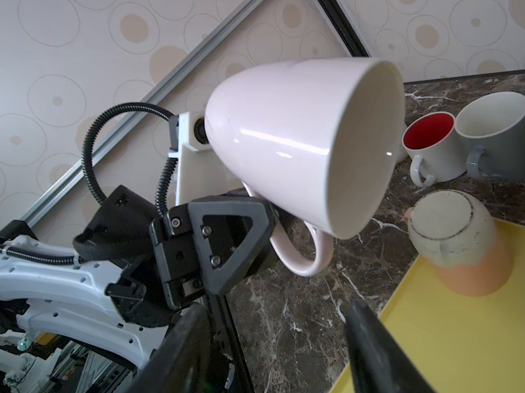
Q1. Should the yellow tray seen at (506, 348) go left or right, in this view, to end up in line with the gripper?
A1. Left.

Q2. To decrease the distance from the yellow tray seen at (506, 348), which vertical direction in the image should the gripper take?
A2. Down.

